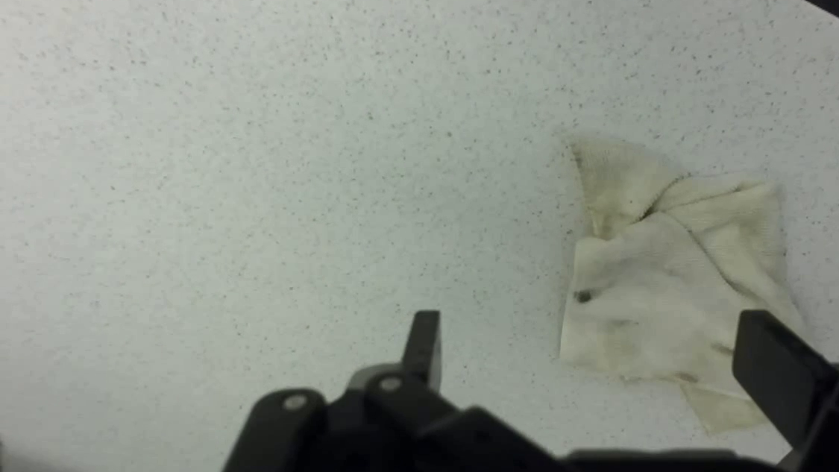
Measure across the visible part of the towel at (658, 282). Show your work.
Real size ≈ 14.3 cm
Endpoints: (571, 279), (788, 288)
Apparent size = √((788 - 571)² + (288 - 279)²) = 217 px
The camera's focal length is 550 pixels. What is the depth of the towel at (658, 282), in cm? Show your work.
Depth = focal length · real size / apparent size = 550 · 14.3 / 217 = 36.2 cm
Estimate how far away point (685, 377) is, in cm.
40.8
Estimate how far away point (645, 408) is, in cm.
42.9
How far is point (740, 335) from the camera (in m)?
0.154
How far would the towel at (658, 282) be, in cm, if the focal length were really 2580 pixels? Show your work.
Depth = focal length · real size / apparent size = 2580 · 14.3 / 217 = 170.0 cm
